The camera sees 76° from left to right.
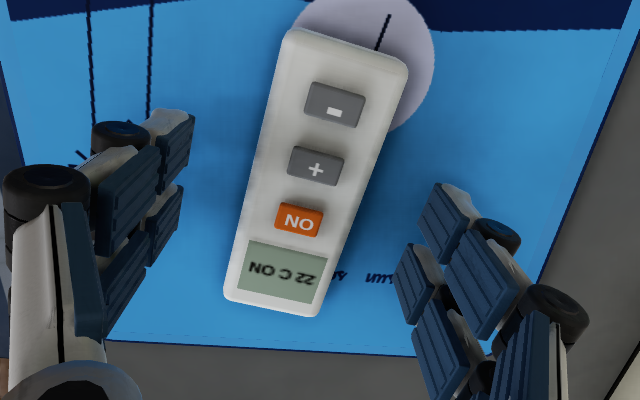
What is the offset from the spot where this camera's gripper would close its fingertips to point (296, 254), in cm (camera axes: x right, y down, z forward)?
(-0.4, 1.5, 2.5)

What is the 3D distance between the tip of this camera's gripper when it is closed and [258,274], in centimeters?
4.3

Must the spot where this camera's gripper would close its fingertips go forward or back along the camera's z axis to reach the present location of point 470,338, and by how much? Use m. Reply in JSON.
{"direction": "back", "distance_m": 0.023}

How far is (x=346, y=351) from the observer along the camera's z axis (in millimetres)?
225

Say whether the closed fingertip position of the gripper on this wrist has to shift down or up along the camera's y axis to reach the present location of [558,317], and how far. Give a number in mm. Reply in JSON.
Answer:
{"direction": "down", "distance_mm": 19}

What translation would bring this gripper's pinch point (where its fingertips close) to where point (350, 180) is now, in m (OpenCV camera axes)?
(0.018, -0.015, 0.011)

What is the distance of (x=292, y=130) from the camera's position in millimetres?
150

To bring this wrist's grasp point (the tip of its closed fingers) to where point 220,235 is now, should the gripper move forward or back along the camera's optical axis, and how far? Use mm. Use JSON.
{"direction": "forward", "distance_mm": 42}

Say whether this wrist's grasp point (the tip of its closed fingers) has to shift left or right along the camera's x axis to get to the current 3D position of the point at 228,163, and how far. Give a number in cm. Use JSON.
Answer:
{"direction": "left", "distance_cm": 3.2}

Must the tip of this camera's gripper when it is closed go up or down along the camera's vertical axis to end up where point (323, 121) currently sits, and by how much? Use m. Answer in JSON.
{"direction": "up", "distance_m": 0.036}

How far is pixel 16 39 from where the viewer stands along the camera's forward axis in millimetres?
151

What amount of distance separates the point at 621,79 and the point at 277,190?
0.142 metres

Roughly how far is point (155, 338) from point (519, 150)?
200 mm

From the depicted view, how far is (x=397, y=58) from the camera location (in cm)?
15.7

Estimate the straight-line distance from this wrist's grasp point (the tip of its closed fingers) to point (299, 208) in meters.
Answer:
0.014

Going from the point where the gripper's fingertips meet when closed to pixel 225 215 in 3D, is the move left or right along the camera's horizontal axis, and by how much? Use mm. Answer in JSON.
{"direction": "left", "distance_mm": 36}

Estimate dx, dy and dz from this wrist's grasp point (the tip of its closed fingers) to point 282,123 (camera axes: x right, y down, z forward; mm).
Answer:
(-7, -35, 1)

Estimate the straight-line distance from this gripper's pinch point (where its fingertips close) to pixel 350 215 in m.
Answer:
0.026

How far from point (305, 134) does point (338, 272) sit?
7.9 cm

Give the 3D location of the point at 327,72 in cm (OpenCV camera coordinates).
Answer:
(0.3, -4.4, 14.1)
